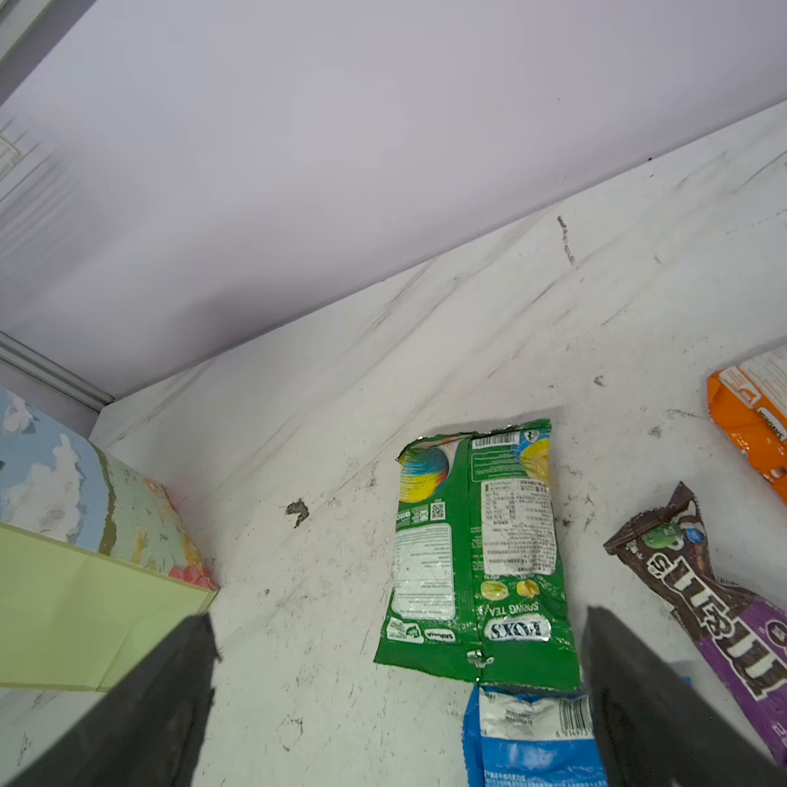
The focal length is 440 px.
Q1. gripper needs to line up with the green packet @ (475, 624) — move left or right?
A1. Right

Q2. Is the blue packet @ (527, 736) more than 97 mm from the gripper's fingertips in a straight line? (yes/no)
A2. Yes

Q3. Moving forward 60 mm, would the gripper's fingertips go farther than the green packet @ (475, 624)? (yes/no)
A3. No

